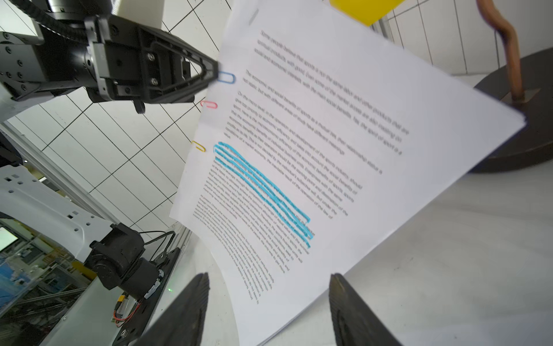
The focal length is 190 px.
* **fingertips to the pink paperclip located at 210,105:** 6.4 centimetres left, then 5.6 centimetres up, then 15.2 centimetres forward
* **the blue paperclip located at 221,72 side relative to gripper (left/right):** Left
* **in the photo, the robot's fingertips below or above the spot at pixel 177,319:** Above
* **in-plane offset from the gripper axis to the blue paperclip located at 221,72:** 4.7 centimetres left, then 8.5 centimetres up
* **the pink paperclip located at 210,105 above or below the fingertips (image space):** Above
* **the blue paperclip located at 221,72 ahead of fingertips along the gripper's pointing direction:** 14.7 centimetres
